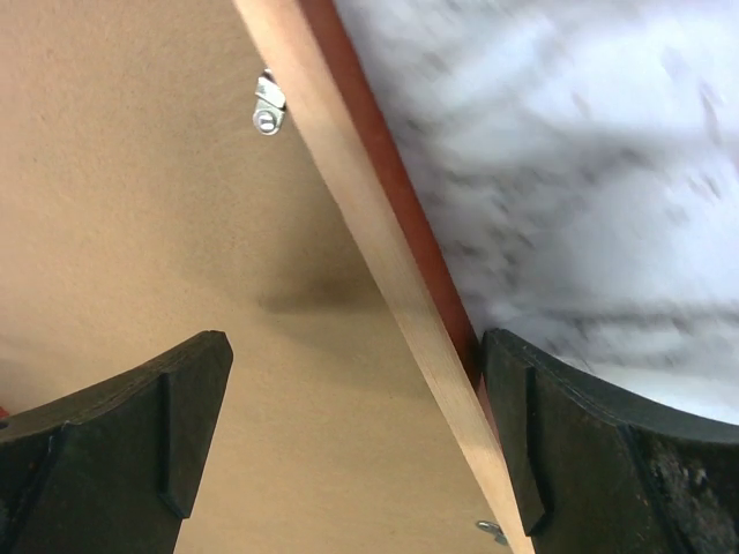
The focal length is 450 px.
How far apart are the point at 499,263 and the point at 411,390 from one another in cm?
6.6

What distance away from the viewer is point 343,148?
0.354ft

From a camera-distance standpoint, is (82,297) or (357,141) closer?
(357,141)

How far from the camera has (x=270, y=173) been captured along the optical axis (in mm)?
139

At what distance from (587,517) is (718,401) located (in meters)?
0.091

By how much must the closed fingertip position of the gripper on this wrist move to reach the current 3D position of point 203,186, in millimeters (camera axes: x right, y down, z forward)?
(-50, -50, 1)

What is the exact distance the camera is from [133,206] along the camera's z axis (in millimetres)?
165

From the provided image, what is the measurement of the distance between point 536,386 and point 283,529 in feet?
0.792

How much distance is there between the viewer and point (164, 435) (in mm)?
103

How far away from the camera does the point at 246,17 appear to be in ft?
0.329

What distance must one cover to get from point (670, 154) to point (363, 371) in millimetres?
122

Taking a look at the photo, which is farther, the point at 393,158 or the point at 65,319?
the point at 65,319

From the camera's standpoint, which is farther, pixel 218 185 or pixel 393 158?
pixel 218 185

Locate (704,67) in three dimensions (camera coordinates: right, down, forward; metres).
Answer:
(0.069, -0.044, 0.093)

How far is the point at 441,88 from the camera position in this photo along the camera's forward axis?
0.367 feet

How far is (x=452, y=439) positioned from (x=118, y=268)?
155 mm

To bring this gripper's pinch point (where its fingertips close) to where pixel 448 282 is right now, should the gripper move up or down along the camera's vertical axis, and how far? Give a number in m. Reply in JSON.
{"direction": "up", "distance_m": 0.019}

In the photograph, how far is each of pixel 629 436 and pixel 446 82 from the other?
8.7 centimetres

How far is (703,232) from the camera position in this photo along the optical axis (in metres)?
0.111

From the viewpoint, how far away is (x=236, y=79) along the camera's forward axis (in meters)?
0.125

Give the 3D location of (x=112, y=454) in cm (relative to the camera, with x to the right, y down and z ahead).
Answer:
(-4.8, 3.2, 8.2)

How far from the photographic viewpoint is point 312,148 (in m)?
0.111

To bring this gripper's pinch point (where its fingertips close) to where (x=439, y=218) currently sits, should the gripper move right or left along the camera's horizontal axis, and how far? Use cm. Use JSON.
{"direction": "right", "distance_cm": 2.6}

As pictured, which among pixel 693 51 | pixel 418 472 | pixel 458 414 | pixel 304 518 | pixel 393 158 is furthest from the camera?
pixel 304 518

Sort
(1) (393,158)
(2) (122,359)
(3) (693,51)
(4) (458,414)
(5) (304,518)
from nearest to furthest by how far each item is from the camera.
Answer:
(3) (693,51)
(1) (393,158)
(4) (458,414)
(2) (122,359)
(5) (304,518)

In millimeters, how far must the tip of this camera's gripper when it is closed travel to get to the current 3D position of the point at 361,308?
14

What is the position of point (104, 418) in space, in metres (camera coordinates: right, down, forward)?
(-0.048, 0.025, 0.080)
